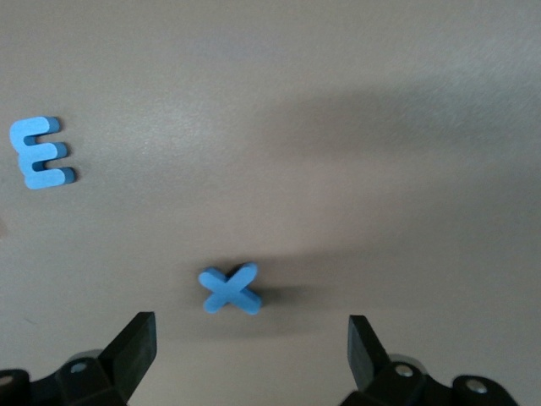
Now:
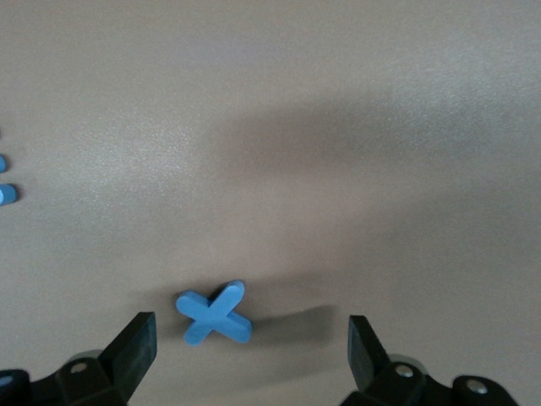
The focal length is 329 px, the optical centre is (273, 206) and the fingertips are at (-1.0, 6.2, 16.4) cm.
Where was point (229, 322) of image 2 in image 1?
[241, 297]
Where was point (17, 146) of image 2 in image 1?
[77, 136]
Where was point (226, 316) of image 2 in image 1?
[240, 292]
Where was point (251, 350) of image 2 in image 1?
[260, 319]
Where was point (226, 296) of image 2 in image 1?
[241, 275]
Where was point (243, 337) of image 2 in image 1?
[253, 309]
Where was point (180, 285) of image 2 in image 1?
[203, 262]
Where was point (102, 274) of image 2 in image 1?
[140, 247]
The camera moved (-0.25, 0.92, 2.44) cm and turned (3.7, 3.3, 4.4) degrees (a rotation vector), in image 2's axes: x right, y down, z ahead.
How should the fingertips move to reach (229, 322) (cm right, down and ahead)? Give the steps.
Same point in image 1: (241, 297)
Lens distortion: small
Corrected for the turn = (241, 297) rotated by (-3.7, -3.3, -4.4) degrees = (229, 324)
Parallax in y = 324 - 322 = 2 px, too small to triangulate
Estimated depth ~ 15.4 cm
Right of the camera = (x - centre x) * depth / focal length = (229 - 273) * 15.4 / 329 = -2.1 cm
Down from the camera = (y - centre y) * depth / focal length = (322 - 206) * 15.4 / 329 = 5.4 cm
From the fingertips = (right, down, depth) - fingertips = (-2.1, 5.4, 15.4) - (-1.0, 6.2, 16.4) = (-1.1, -0.8, -1.0) cm
Between the fingers? yes
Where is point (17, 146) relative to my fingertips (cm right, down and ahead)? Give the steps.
Same point in image 1: (77, 136)
Lens distortion: small
Corrected for the turn = (77, 136) rotated by (-3.7, -3.3, -4.4) degrees = (48, 172)
Parallax in x = 48 - 17 = 31 px
Pixels from centre = 48 - 273 = -225 px
Depth = (focal length * move right - pixels from centre * move ahead) / parallax = (329 * (-0.25) - (-225) * 2.44) / 31 = (-82.25 - (-549)) / 31 = 466.75 / 31 = 15.1 cm
Right of the camera ~ -11.9 cm
Down from the camera ~ -2.8 cm
From the fingertips = (right, down, depth) - fingertips = (-11.9, -2.8, 15.1) - (-1.0, 6.2, 16.4) = (-10.9, -9.0, -1.3) cm
Between the fingers? no
